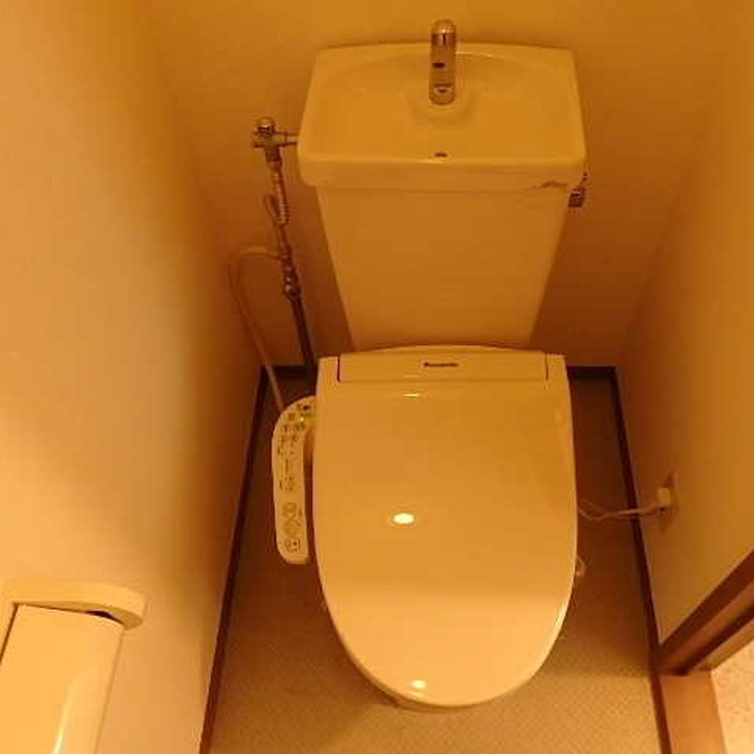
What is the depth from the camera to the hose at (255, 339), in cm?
129.8
